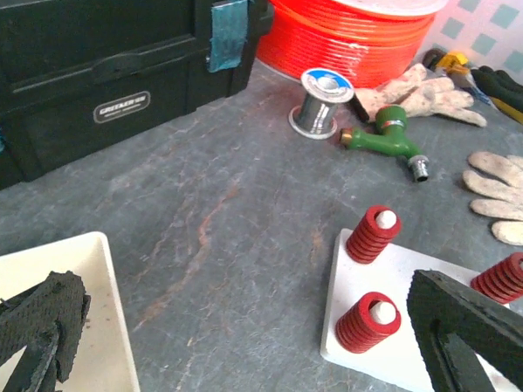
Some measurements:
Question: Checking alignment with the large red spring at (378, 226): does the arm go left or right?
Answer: right

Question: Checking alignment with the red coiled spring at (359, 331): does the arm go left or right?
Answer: right

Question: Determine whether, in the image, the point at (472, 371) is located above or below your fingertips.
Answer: Below

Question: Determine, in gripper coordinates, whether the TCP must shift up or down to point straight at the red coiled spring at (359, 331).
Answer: down

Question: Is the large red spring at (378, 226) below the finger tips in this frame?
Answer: No

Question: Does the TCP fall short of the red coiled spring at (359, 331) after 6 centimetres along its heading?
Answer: Yes

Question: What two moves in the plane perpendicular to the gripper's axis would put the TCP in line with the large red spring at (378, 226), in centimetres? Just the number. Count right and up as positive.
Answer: [10.5, -8.1]

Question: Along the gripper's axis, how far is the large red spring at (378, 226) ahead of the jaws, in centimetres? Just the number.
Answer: 17.1

